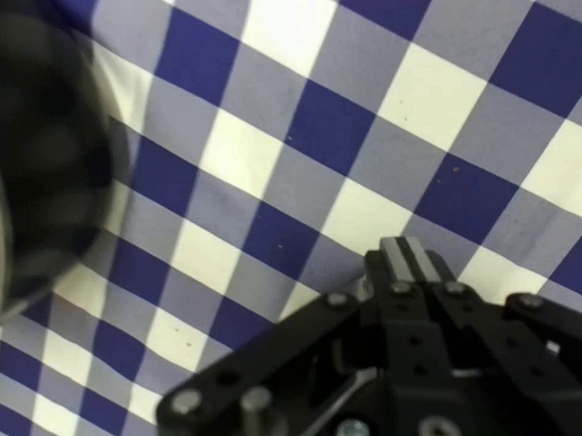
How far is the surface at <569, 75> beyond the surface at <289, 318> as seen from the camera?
The surface at <569, 75> sits deeper in the scene than the surface at <289, 318>, by 10.5 cm.
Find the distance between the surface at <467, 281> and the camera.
From the viewpoint of this photo, the surface at <467, 281> is 27.3 cm away.
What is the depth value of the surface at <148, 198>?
The distance from the camera to the surface at <148, 198> is 32.1 cm.
